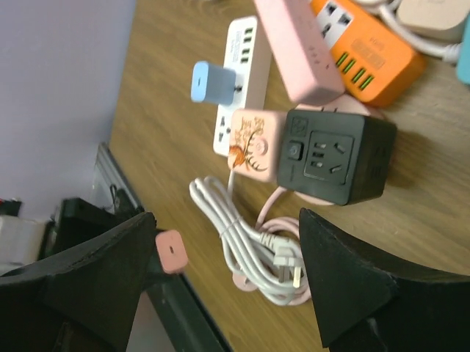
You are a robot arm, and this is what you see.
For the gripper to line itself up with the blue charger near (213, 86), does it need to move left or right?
left

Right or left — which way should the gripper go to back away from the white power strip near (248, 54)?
left

